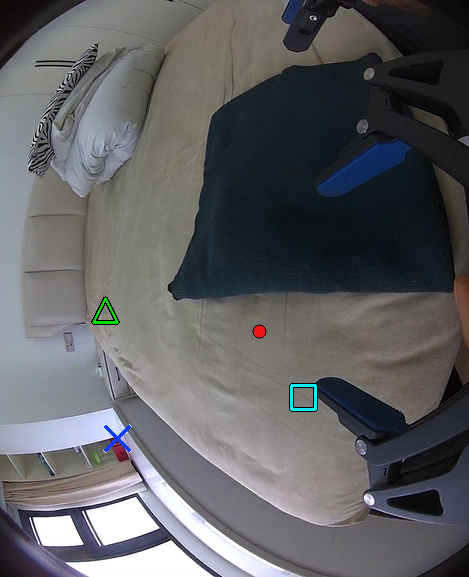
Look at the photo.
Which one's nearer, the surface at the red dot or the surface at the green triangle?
the surface at the red dot
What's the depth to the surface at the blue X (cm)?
141.7 centimeters
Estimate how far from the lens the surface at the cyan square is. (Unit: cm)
19.5 centimeters
